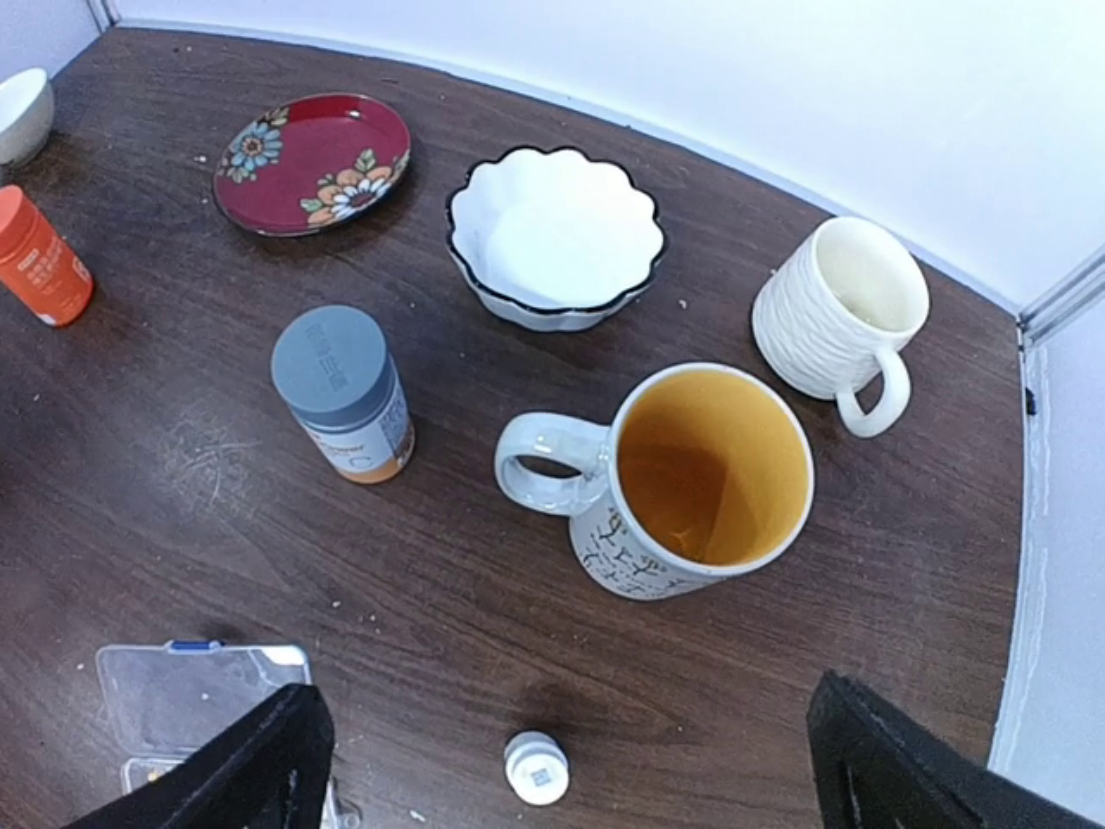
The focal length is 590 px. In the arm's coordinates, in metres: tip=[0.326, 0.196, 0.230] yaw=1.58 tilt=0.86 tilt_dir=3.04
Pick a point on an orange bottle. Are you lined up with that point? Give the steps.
Orange bottle: pixel (59, 275)
Spot straight below the gripper: (520, 684)
Error right in the picture ≈ -0.335 m
Error up in the picture ≈ 0.227 m
Picture right, in the arm's axes = (cos(yaw), sin(yaw)) = (cos(1.58), sin(1.58)) = (-0.009, 1.000)
Picture up, in the arm's axes = (-sin(yaw), cos(yaw)) = (-1.000, -0.009)
Move = error right * picture right + error up * picture up = -0.335 * (-0.009, 1.000) + 0.227 * (-1.000, -0.009) = (-0.224, -0.337) m
Target = tip + move = (0.326, 0.196) + (-0.224, -0.337) = (0.102, -0.141) m
Length of the move = sqrt((-0.224)^2 + (-0.337)^2) = 0.405 m
Lined up (within 0.02 m)? 0.405 >= 0.02, so no
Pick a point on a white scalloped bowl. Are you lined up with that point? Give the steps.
White scalloped bowl: pixel (558, 242)
Spot straight below the gripper: (520, 684)
Error right in the picture ≈ 0.022 m
Error up in the picture ≈ 0.277 m
Picture right, in the arm's axes = (cos(yaw), sin(yaw)) = (cos(1.58), sin(1.58)) = (-0.009, 1.000)
Picture up, in the arm's axes = (-sin(yaw), cos(yaw)) = (-1.000, -0.009)
Move = error right * picture right + error up * picture up = 0.022 * (-0.009, 1.000) + 0.277 * (-1.000, -0.009) = (-0.277, 0.020) m
Target = tip + move = (0.326, 0.196) + (-0.277, 0.020) = (0.049, 0.216) m
Length of the move = sqrt((-0.277)^2 + 0.020^2) = 0.278 m
Lined up (within 0.02 m)? 0.278 >= 0.02, so no
